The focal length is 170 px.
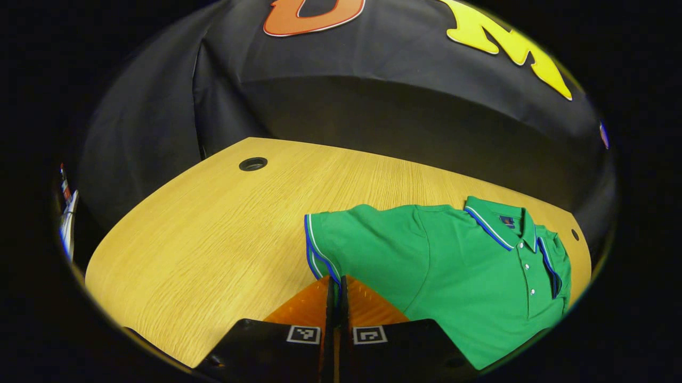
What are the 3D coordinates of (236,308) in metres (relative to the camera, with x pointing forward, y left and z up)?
(0.107, 0.101, -0.126)

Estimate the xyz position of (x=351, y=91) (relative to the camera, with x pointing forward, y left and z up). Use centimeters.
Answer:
(23.9, -1.9, 20.1)

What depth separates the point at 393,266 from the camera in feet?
0.49

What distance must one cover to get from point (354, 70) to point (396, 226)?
10.94 inches

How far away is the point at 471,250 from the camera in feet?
0.51

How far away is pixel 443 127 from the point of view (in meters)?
0.24

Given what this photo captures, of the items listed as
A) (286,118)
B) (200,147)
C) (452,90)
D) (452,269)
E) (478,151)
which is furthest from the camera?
(200,147)

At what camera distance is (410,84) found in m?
0.20

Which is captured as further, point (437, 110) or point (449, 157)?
point (449, 157)

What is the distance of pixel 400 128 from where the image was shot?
0.27 m

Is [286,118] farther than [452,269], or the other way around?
[286,118]

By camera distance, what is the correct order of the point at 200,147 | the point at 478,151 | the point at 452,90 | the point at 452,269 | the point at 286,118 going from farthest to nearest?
the point at 200,147
the point at 286,118
the point at 478,151
the point at 452,90
the point at 452,269

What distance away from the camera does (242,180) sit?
0.26 m

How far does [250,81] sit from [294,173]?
0.27 meters

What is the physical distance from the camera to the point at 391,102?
23.6 centimetres

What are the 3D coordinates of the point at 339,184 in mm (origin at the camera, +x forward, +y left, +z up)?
(269, 1, 19)

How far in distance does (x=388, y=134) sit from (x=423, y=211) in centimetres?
17.1

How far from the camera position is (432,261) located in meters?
0.15

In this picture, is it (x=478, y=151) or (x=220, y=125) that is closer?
(x=478, y=151)

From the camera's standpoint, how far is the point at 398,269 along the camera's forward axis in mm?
147

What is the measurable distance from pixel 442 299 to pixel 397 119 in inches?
11.78

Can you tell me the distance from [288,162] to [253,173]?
0.07 metres

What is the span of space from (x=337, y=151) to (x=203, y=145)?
43.5 centimetres
